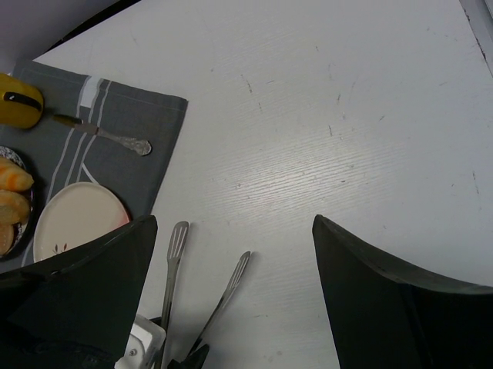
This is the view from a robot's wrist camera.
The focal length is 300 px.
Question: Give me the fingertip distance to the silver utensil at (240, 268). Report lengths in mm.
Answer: 278 mm in a straight line.

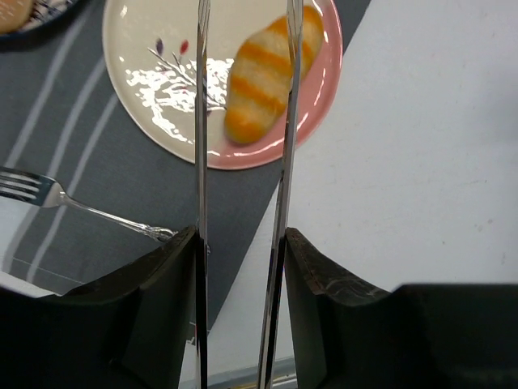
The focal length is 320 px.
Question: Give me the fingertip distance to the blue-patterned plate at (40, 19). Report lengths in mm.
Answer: 238 mm in a straight line.

